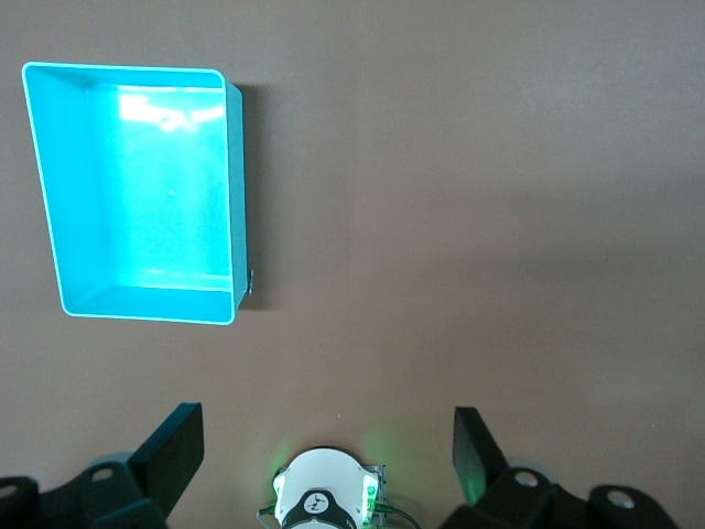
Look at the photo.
> For this image, determine the depth of pixel (443, 483). Use a full sentence.
As far as I can tell, pixel (443, 483) is 0.772 metres from the camera.
> For this image, determine the depth of pixel (408, 259). Use a full sentence.
As far as I can tell, pixel (408, 259) is 0.651 metres from the camera.
> For this image, determine the depth of pixel (29, 173). Use a full sentence.
As far as I can tell, pixel (29, 173) is 0.627 metres from the camera.
